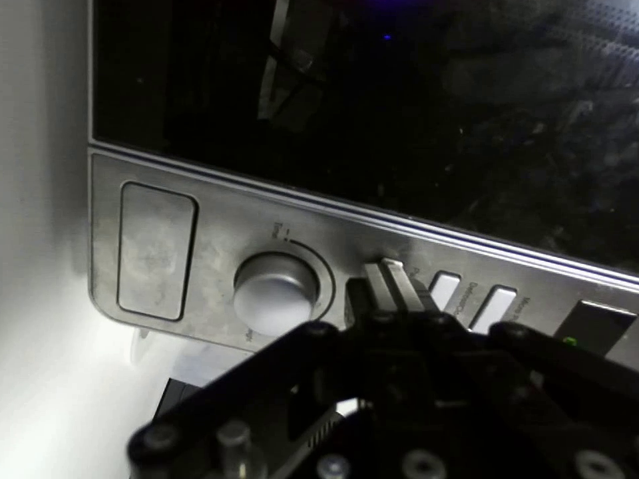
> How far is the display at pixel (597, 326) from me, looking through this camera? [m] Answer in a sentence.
Its depth is about 0.190 m.
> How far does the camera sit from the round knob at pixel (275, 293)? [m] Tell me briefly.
Around 0.177 m.
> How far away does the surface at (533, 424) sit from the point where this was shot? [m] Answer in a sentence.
The surface at (533, 424) sits about 0.083 m away.
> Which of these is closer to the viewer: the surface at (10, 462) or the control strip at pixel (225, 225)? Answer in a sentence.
The control strip at pixel (225, 225) sits closer.
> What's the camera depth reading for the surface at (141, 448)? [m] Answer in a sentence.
It's roughly 0.082 m from the lens.
